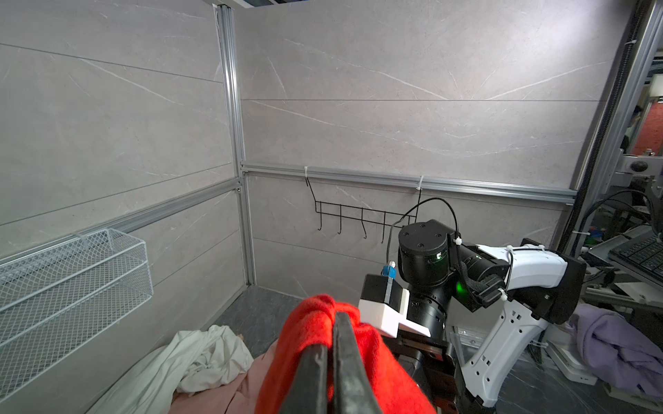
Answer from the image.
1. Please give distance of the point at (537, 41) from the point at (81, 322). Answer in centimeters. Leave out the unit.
109.0
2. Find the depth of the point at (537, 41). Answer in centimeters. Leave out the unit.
53.1
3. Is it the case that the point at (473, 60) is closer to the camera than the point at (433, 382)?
no
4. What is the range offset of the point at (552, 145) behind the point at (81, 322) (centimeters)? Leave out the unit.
14.8
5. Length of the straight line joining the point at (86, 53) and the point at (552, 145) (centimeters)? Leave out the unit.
103.6
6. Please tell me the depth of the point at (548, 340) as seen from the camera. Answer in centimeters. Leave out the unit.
68.7
